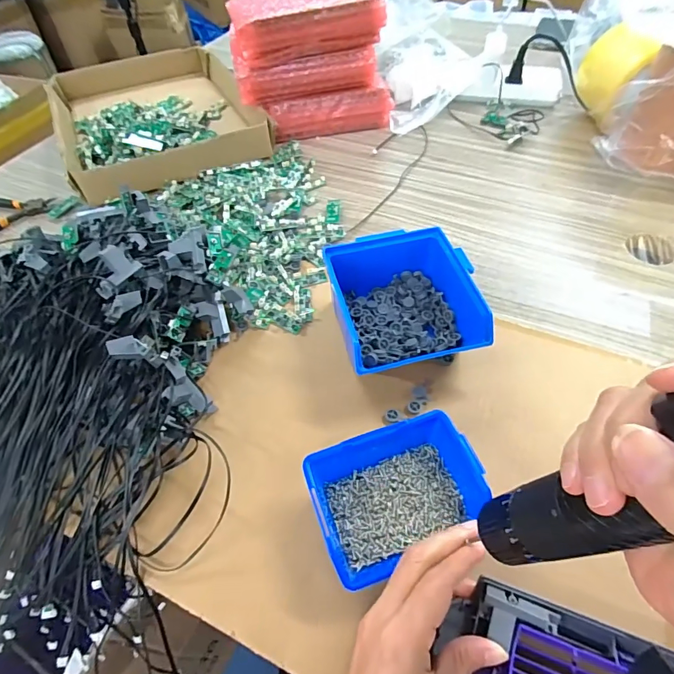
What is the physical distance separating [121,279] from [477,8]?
1.58m

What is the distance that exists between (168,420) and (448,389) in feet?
0.77

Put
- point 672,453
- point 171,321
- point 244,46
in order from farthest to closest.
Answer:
point 244,46 → point 171,321 → point 672,453

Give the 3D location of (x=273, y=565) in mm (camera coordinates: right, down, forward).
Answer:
(-44, 157, 292)

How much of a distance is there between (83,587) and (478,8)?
177.4cm

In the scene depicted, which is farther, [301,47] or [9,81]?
[9,81]

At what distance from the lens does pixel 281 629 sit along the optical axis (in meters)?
0.27

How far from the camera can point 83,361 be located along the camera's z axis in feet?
1.13

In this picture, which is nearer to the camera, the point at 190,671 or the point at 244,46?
the point at 244,46

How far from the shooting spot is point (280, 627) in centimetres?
27.3

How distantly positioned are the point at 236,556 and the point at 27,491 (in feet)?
0.56

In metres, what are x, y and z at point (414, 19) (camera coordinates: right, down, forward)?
(0.131, -0.536, 0.718)

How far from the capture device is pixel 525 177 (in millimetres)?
582

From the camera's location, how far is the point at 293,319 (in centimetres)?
41.9

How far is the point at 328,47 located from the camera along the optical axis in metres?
0.60

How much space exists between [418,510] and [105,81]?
3.019 feet

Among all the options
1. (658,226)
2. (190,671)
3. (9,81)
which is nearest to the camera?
(658,226)

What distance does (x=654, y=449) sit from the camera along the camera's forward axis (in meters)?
0.13

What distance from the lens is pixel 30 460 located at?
328mm

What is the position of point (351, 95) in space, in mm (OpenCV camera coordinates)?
(22, -371, 653)

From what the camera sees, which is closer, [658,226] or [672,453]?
[672,453]

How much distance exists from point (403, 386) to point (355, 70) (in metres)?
0.51

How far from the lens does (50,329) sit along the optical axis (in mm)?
351
